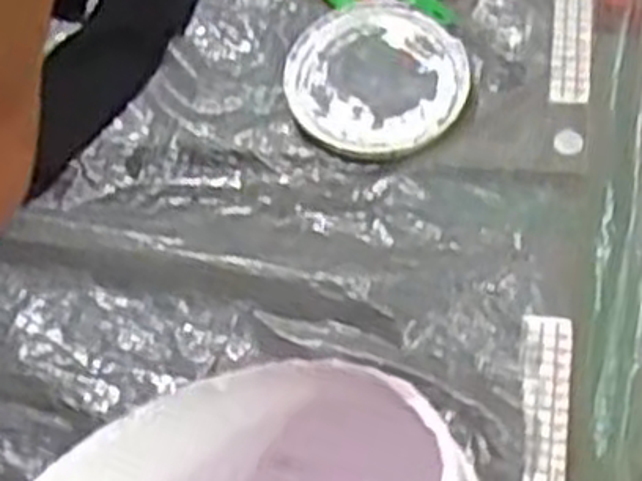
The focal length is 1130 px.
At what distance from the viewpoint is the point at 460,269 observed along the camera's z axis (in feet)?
2.401

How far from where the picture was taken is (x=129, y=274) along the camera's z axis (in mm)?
769

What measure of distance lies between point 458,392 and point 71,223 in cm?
30.0

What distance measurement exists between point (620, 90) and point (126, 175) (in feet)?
1.228

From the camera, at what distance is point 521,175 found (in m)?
0.785

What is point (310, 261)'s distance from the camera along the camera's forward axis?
753mm

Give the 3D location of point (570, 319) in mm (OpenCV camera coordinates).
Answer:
(159, 51, 715)

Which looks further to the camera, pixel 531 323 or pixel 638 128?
pixel 638 128

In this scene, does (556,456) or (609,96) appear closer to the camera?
(556,456)

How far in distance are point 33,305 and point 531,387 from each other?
331 mm

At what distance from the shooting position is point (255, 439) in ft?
1.040

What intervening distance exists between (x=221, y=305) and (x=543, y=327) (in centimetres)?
20.9

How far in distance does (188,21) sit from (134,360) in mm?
322

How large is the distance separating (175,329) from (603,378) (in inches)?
11.07

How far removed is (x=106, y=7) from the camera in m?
0.916

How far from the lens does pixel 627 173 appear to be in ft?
2.588

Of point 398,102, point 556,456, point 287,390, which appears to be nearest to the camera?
point 287,390

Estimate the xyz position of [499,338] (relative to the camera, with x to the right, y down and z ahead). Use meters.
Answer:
(0.112, 0.062, 0.704)

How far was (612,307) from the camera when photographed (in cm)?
75.7

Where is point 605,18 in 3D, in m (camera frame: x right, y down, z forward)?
(0.229, -0.180, 0.896)

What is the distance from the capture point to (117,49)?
0.903 metres

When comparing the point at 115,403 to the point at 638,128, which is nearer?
the point at 115,403

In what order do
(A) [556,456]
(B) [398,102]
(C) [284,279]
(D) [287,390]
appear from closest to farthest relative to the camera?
(D) [287,390], (A) [556,456], (C) [284,279], (B) [398,102]
